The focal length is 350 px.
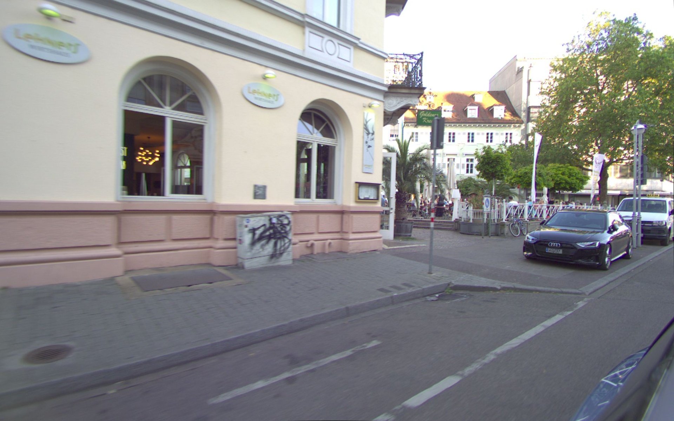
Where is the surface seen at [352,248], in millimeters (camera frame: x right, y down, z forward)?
(533, 1056, 9199)

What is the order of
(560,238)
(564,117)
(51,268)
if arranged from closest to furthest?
(51,268)
(560,238)
(564,117)

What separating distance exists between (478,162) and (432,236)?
4.94m

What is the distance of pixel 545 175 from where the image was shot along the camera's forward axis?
19.1 meters

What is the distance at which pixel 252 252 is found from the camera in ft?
22.8

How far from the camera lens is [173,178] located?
683 cm

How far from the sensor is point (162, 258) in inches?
256

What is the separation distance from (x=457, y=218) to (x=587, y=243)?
346 inches

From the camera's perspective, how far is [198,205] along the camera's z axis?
22.7ft

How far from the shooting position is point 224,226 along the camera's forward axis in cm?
702

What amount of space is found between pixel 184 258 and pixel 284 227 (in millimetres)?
2027

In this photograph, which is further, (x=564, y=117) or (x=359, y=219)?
(x=564, y=117)

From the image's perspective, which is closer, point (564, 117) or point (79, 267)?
point (79, 267)

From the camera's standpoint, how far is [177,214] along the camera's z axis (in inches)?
264

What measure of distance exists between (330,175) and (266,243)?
3.47m

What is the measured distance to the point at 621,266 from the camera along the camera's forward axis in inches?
338

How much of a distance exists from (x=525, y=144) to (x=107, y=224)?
1520 inches

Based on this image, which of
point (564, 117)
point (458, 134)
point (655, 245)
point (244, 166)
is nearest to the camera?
point (244, 166)

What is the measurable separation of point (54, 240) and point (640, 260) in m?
13.5

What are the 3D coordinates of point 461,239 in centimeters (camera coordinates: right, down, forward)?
(481, 119, 1299)

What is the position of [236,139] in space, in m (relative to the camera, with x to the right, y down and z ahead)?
(-1.98, -1.32, 7.16)

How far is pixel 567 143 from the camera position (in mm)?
28687

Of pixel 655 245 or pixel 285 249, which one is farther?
pixel 655 245
